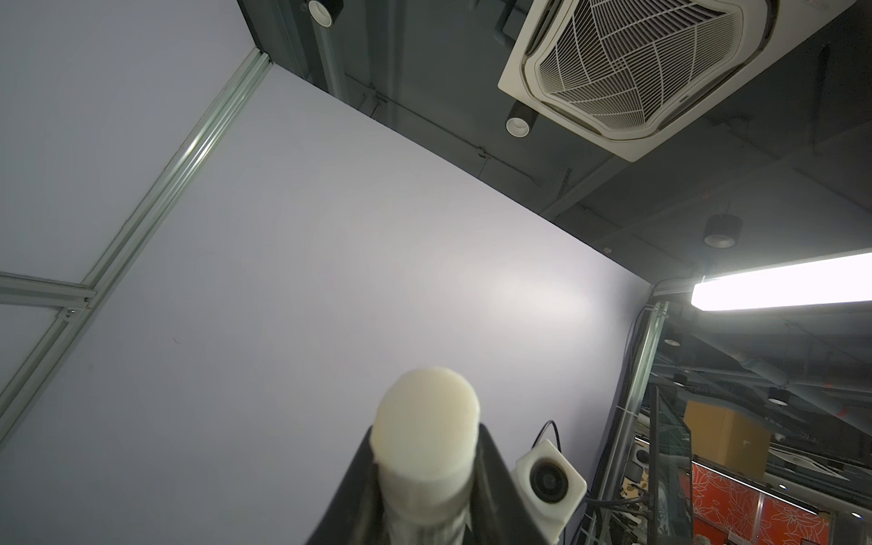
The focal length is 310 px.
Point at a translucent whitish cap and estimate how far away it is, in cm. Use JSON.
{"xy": [425, 428], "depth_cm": 7.1}
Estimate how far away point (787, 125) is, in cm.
189.7
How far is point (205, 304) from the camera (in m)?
0.580
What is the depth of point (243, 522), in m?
0.524
